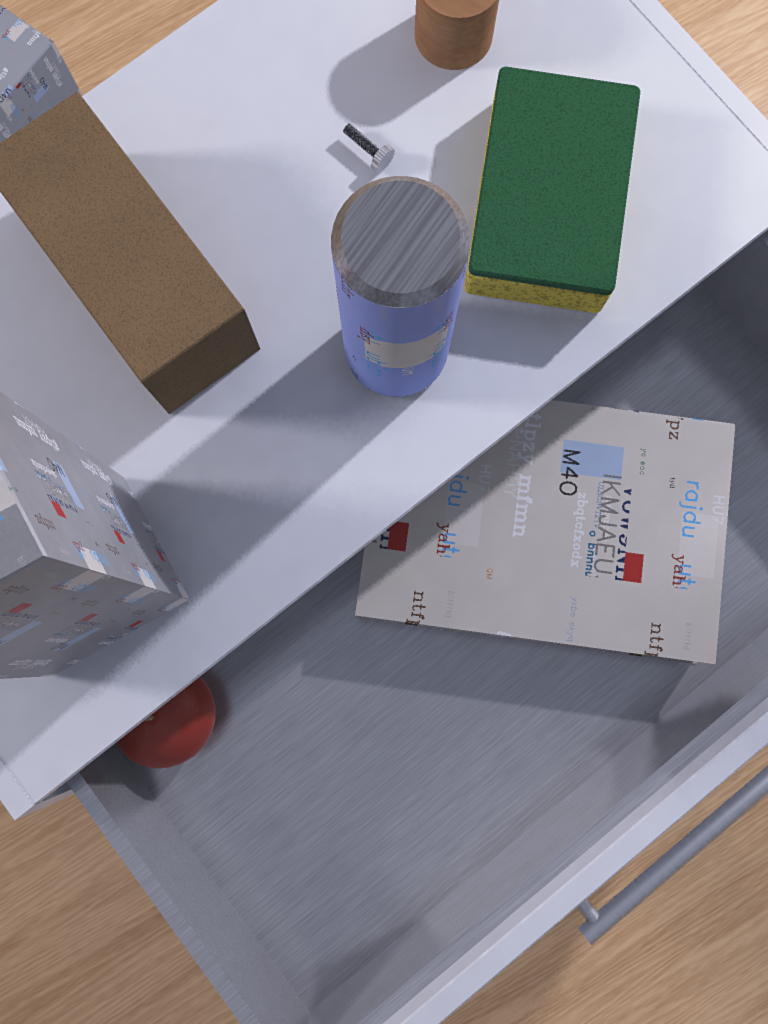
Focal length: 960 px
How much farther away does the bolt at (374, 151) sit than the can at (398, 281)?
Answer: Around 14.2 cm, I think.
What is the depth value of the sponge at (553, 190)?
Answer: 47.4 cm from the camera.
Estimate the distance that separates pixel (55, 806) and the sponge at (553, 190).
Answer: The distance is about 64.7 cm.
